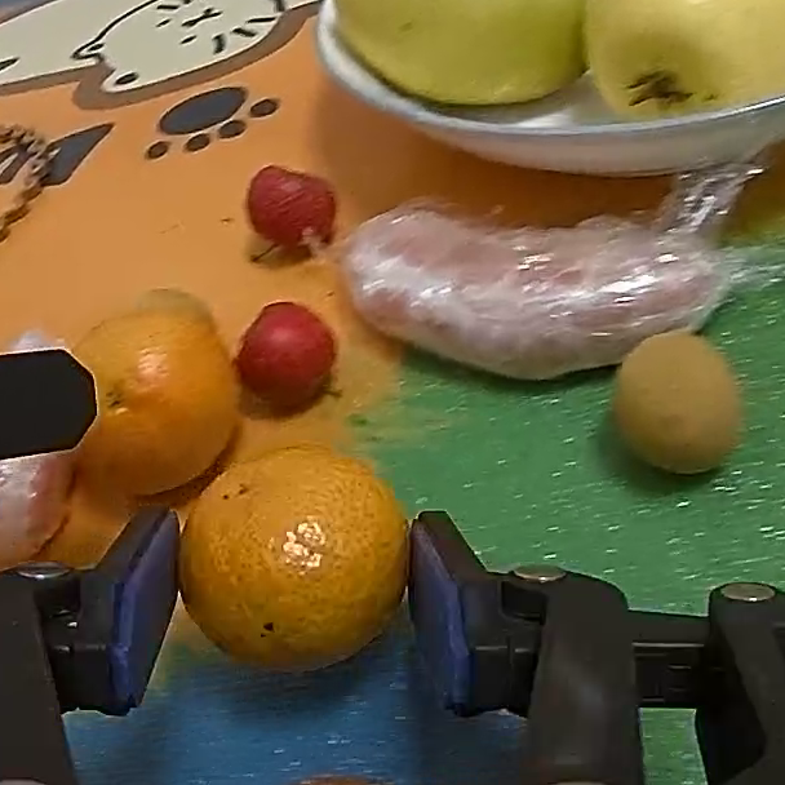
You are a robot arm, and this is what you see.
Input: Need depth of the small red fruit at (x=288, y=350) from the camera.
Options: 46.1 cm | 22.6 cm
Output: 22.6 cm
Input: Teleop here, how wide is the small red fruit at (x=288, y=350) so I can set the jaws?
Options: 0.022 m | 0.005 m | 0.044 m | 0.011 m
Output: 0.022 m
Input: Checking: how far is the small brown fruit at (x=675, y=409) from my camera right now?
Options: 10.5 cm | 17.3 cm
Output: 17.3 cm
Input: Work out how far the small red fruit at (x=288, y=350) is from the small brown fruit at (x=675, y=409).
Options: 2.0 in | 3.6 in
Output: 3.6 in
